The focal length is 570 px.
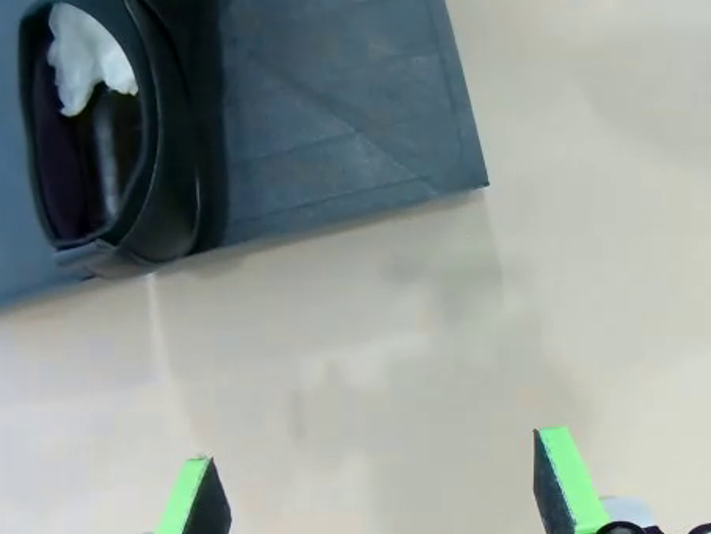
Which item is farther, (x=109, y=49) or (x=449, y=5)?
(x=449, y=5)

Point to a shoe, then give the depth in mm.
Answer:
[116, 115], 260 mm

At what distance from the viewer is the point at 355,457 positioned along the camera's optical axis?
0.338 meters

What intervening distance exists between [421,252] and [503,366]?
0.279 feet

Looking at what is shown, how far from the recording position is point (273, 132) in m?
0.290

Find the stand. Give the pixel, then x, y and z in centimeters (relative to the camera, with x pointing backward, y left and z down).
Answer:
[336,84], at (-28.3, 1.0, -9.4)

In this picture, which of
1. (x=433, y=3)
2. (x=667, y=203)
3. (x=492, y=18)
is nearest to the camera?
(x=433, y=3)

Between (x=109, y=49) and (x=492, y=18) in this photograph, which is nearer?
(x=109, y=49)

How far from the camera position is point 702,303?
0.314 m

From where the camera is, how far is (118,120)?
26.0 centimetres

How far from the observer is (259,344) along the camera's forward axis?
354 millimetres

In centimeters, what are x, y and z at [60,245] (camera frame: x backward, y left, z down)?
(-21.1, 12.0, -1.0)

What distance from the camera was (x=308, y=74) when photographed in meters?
0.284

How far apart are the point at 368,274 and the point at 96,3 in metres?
0.219

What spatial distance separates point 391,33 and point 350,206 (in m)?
0.092

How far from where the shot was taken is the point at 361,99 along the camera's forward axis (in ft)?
0.927

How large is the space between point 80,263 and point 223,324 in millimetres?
152

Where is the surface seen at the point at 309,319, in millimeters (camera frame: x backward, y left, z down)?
(-351, 28, 32)

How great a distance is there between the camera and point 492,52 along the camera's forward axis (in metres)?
0.349
